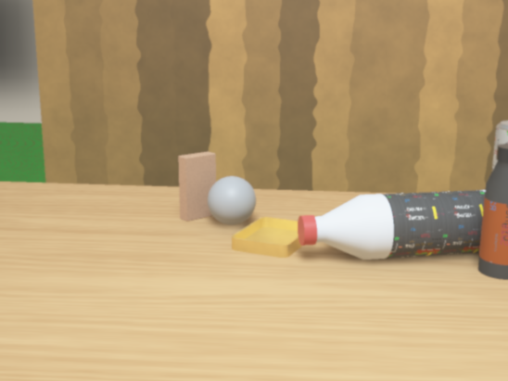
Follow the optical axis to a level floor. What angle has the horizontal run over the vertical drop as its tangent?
Approximately 76 deg.
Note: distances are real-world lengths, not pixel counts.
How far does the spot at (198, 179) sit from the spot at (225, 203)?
Approximately 60 mm.
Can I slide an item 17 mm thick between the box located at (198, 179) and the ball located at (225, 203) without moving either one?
Nope.
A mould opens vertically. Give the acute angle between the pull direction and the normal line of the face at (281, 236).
Approximately 0 deg.
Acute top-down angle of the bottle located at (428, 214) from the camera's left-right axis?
Approximately 10 deg.
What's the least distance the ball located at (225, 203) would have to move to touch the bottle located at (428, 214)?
Approximately 105 mm.
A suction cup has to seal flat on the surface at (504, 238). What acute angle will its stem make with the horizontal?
Approximately 0 deg.
